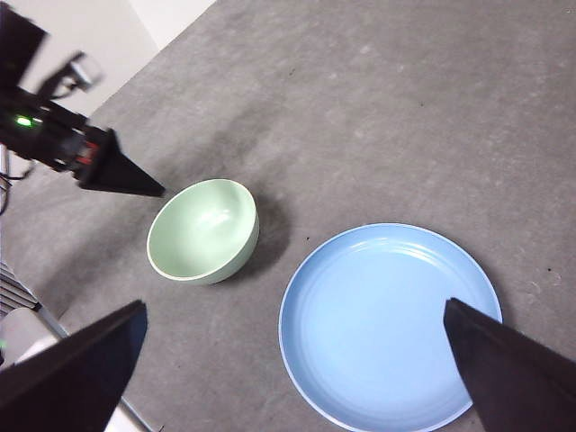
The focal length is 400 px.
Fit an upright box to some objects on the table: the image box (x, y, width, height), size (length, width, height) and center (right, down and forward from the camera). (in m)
1. light green bowl: [147, 179, 112, 105], [0.137, 0.133, 0.052], [-0.093, 0.024, 0.492] m

